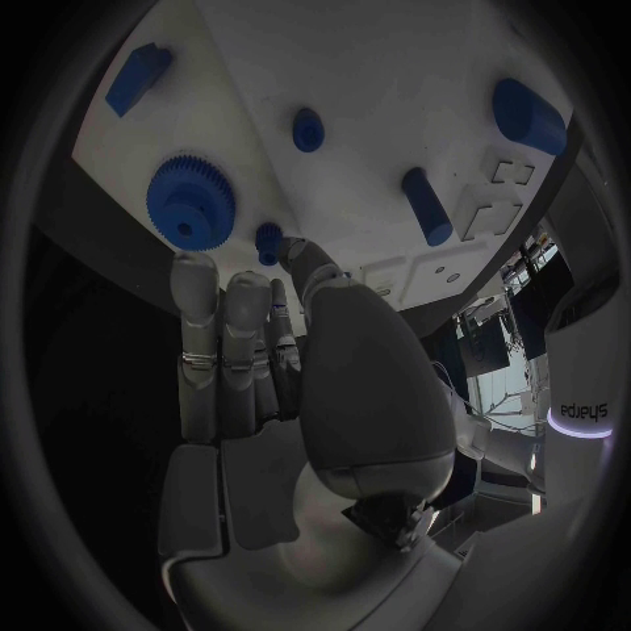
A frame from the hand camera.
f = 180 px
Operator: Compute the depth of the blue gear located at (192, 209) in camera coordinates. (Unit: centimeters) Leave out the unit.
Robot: 8.0
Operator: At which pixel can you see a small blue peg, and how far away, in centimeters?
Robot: (268, 241), 12.2 centimetres
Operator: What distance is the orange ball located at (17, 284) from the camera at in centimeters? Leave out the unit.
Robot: no orange ball in view
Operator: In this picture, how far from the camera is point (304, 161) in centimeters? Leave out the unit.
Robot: 7.8
